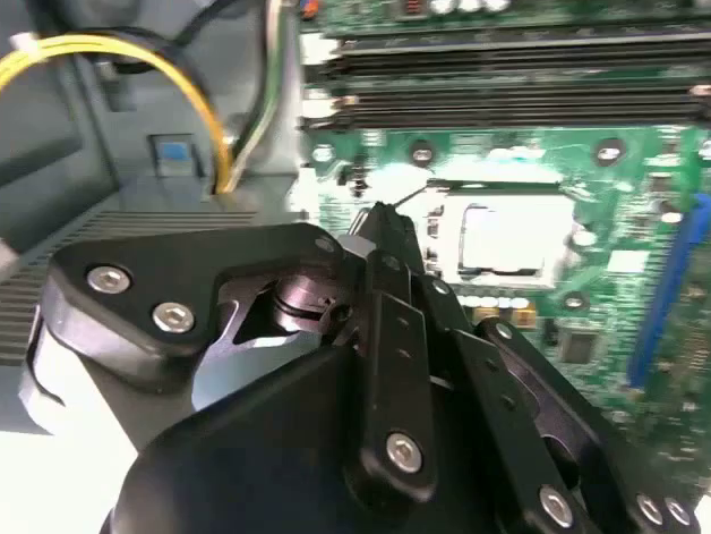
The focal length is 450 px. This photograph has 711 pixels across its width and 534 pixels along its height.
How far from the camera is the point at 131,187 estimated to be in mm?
225

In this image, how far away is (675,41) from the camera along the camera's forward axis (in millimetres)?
162

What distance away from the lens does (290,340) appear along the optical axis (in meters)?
0.110

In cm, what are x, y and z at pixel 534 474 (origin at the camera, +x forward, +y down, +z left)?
(7.1, 3.3, -2.8)

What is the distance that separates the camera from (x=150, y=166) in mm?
222

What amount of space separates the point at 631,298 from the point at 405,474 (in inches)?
8.07

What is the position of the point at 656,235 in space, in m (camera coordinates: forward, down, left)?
(0.201, -0.014, -0.136)

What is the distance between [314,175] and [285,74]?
1.77 inches

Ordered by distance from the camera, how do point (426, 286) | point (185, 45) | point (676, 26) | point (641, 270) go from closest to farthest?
point (426, 286)
point (676, 26)
point (185, 45)
point (641, 270)

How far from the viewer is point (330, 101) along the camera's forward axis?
0.188 meters

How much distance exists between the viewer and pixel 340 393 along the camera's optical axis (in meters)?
0.078

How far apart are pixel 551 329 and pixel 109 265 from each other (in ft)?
0.715

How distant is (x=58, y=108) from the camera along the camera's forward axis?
8.42 inches

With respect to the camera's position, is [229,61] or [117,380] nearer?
[117,380]

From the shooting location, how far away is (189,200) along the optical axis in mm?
225

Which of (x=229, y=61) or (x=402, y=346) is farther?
(x=229, y=61)

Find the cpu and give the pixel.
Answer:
(507, 237)

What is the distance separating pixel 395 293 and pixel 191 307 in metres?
0.050
